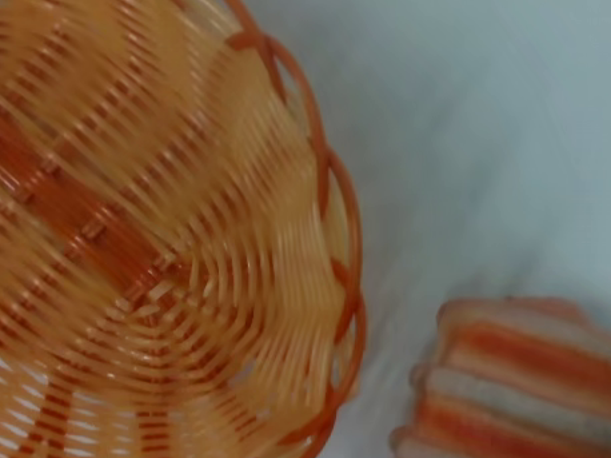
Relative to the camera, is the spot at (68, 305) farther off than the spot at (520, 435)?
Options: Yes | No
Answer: Yes
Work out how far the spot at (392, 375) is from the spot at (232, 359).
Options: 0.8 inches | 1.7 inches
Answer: 1.7 inches
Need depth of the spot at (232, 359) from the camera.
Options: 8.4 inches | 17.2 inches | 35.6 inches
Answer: 8.4 inches
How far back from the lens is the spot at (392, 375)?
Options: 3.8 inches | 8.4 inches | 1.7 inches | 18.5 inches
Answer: 8.4 inches
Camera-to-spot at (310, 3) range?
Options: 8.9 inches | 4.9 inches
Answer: 8.9 inches
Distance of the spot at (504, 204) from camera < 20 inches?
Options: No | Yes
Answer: Yes
